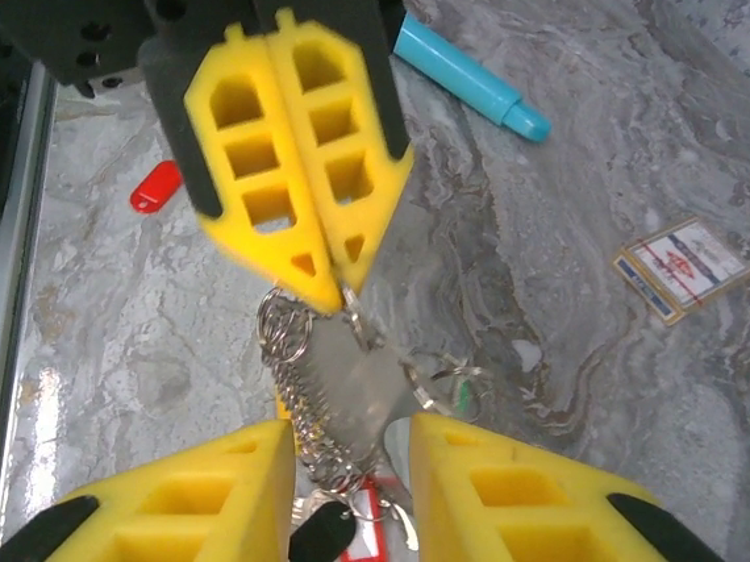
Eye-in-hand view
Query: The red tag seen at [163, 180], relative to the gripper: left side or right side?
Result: left
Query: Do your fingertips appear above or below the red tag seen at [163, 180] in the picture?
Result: below
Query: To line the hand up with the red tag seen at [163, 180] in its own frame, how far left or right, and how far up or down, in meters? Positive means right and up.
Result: -0.128, -0.038
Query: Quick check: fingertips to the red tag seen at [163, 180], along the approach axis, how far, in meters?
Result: 0.272
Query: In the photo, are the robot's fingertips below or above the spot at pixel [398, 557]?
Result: above
